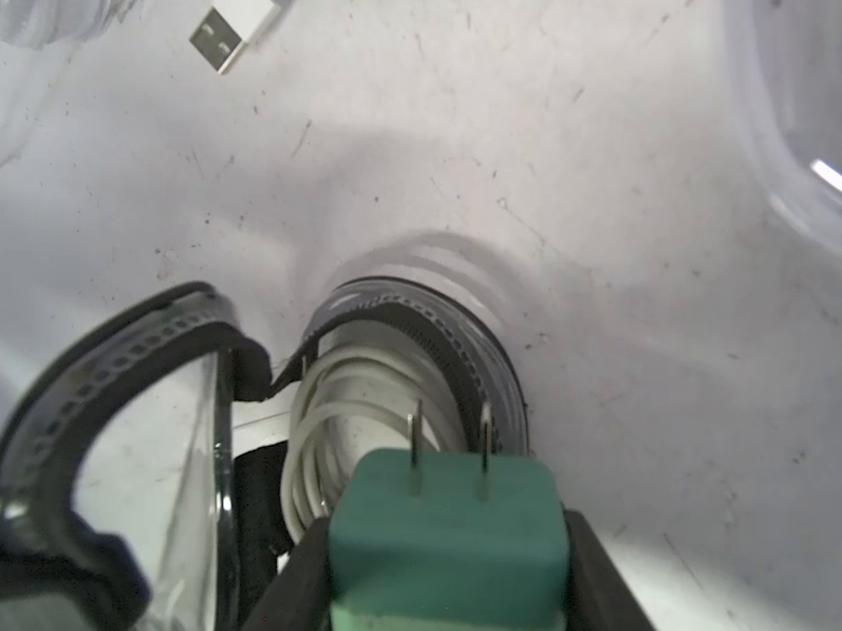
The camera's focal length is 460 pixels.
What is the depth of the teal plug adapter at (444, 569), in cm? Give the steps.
Real size ≈ 3.8 cm
Edges: (330, 569), (569, 569)
Apparent size = 569 − 330 = 239 px
Depth = focal length × real size ÷ apparent size = 460 × 3.8 ÷ 239 = 7.3 cm
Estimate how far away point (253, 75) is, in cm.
14.8
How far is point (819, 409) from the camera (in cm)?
8.5
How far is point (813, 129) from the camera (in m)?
0.079
